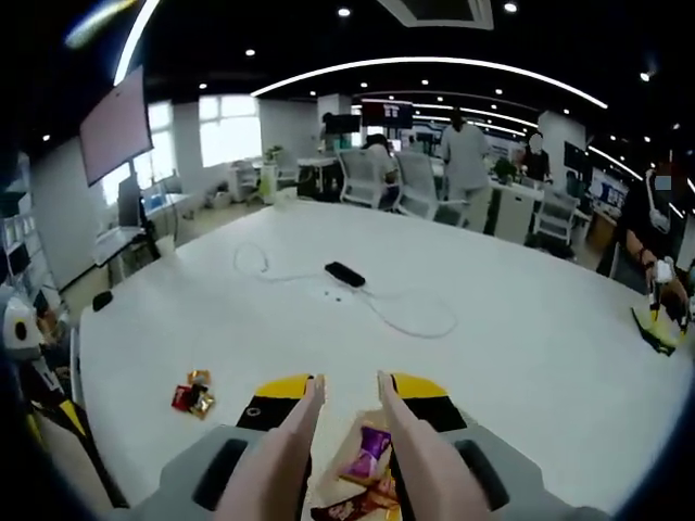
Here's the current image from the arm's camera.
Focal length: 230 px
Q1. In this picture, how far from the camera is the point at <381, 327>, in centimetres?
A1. approximately 40.3cm

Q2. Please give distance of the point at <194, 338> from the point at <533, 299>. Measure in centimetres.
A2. approximately 77.1cm

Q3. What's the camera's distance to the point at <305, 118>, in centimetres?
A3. approximately 525.9cm

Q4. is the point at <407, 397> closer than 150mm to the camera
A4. yes

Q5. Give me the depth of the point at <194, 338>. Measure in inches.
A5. approximately 14.2in

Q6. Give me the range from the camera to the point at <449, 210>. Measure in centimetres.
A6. approximately 152.3cm

